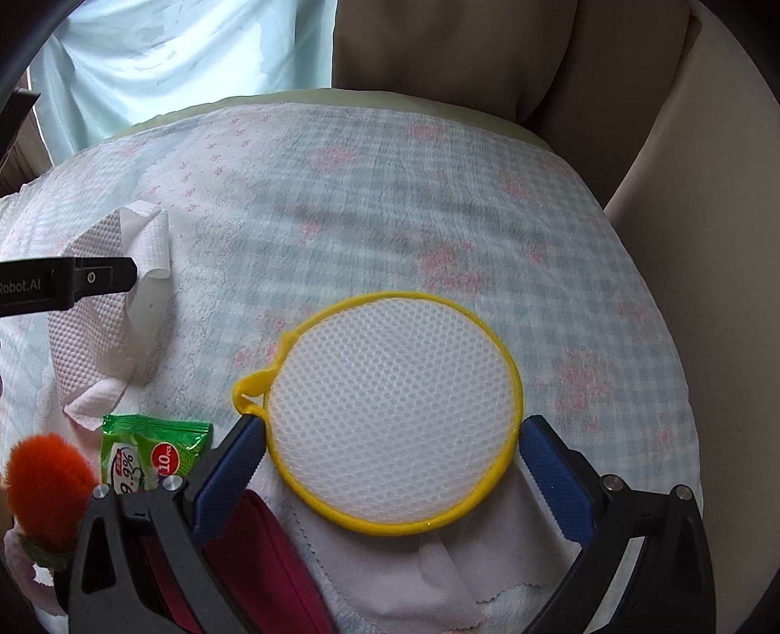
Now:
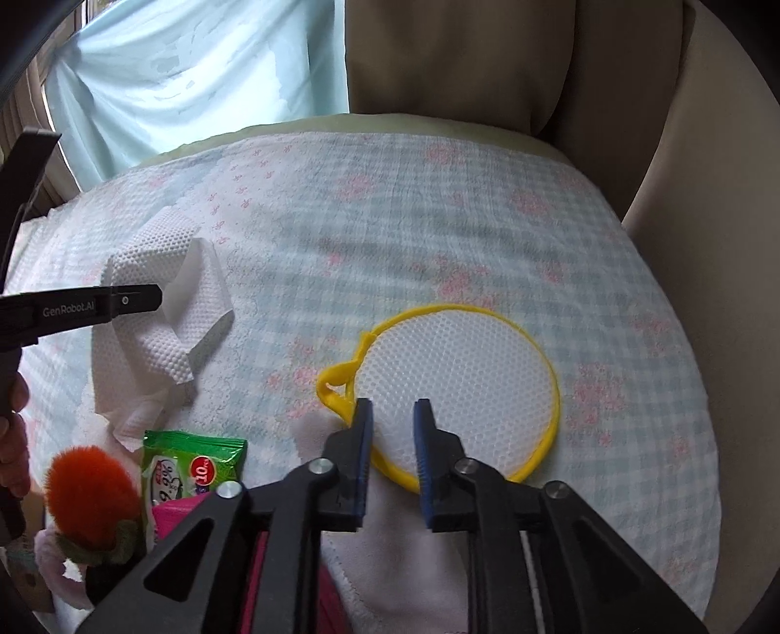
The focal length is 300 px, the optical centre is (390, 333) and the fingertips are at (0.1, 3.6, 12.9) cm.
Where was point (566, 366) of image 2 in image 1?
[553, 348]
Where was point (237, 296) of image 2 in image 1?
[204, 266]
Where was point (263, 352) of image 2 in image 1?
[231, 326]
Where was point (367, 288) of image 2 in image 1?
[345, 259]
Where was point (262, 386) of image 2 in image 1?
[229, 363]
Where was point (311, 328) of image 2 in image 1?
[284, 300]
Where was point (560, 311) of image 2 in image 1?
[547, 293]
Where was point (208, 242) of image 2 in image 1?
[177, 210]
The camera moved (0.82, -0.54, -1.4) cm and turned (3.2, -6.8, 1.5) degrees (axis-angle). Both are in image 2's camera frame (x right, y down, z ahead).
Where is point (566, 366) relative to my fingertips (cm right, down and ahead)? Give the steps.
Match in image 1: (553, 348)
Lens distortion: too large to triangulate
Estimated depth ≈ 16.4 cm
Right of the camera ≈ 11.0 cm
Down from the camera ≈ 2.0 cm
Offset = (right, down, depth) − fingertips = (11.0, 2.0, 16.4) − (0.1, 3.6, 12.9) = (10.9, -1.6, 3.5) cm
Would closing now pinch that exact spot? no
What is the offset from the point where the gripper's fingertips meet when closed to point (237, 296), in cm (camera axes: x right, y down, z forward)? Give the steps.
Match in image 1: (204, 266)
Lens distortion: too large to triangulate
Estimated depth ≈ 20.1 cm
Right of the camera ≈ -11.4 cm
Down from the camera ≈ -2.7 cm
Offset = (right, down, depth) − fingertips = (-11.4, -2.7, 20.1) − (0.1, 3.6, 12.9) = (-11.5, -6.3, 7.2) cm
Would closing now pinch that exact spot? no
